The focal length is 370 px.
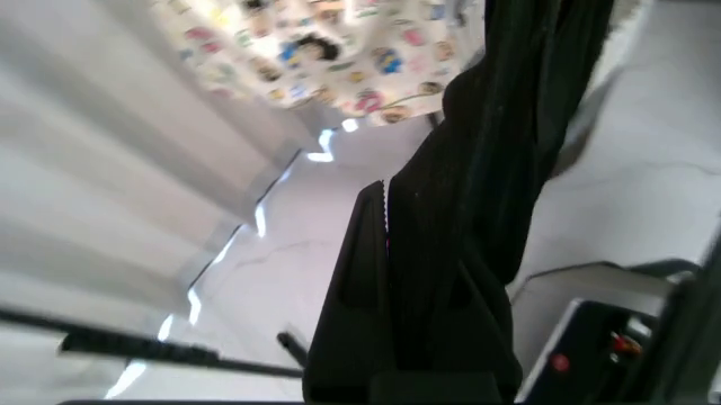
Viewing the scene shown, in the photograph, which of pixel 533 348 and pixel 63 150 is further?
pixel 63 150

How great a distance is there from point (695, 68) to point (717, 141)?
26.9 centimetres

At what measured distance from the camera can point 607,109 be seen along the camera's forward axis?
1.118m

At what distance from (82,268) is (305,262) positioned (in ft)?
2.225

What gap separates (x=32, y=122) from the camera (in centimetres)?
85.8

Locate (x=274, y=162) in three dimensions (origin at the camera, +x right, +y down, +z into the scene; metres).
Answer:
(-0.349, -0.175, 1.488)

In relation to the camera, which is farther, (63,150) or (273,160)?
(273,160)

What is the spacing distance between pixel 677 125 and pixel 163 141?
4.954 ft

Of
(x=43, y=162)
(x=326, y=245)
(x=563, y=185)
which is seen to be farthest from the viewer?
(x=326, y=245)

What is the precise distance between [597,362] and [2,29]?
1.364 meters

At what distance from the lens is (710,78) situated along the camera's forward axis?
1053 millimetres

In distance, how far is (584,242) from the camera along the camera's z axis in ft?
3.239

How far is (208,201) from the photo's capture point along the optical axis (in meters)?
1.260

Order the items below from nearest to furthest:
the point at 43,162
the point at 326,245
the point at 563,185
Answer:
the point at 43,162, the point at 563,185, the point at 326,245

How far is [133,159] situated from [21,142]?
0.249m

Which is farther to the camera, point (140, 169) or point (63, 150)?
point (140, 169)

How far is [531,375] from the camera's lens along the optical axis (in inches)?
26.95

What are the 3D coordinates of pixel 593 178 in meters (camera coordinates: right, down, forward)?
(0.674, -0.079, 1.047)

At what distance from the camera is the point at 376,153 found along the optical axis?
1.407m

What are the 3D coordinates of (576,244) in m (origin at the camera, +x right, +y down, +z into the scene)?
(0.592, 0.108, 0.993)

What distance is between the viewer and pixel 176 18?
526mm

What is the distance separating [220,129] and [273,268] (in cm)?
52.7

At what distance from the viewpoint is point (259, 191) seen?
149.2 centimetres
